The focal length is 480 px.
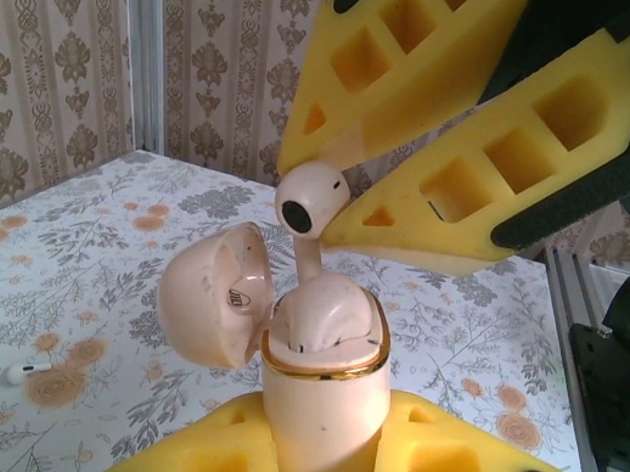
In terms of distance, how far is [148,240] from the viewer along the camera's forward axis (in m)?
0.600

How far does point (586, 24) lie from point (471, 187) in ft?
0.189

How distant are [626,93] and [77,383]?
429 millimetres

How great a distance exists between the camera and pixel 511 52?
0.114 m

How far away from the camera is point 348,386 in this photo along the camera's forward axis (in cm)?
6.9

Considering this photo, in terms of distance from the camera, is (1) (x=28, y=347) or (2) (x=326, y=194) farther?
(1) (x=28, y=347)

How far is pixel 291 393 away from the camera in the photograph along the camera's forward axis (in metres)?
0.070

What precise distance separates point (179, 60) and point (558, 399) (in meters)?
0.762

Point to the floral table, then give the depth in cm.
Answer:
[144, 235], 60.7 cm

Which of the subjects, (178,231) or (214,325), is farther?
(178,231)

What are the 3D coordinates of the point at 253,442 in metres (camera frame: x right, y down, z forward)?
(-0.009, 0.031, 0.069)

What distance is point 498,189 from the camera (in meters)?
0.084

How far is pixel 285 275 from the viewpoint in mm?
575

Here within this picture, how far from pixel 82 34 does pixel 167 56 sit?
0.154 meters

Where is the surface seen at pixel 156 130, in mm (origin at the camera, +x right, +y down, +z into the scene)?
(-297, -196, 889)

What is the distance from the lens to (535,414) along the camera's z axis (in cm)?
43.7

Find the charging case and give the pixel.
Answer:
(324, 381)

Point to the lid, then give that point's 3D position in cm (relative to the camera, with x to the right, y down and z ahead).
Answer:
[217,290], at (-1.5, 0.8, 7.4)

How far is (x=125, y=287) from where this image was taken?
0.511 meters

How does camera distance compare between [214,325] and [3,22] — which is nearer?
[214,325]
